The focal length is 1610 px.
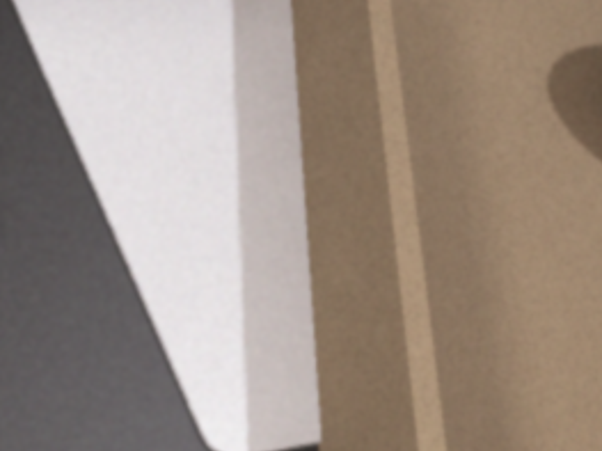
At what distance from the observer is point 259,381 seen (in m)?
0.566

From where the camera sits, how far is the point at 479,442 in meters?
0.583

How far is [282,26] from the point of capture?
2.259 ft

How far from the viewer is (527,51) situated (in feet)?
2.409

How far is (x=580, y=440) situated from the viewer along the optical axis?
0.600 m

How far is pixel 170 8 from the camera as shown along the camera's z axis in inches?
26.42

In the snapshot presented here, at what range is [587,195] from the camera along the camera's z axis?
0.687 m
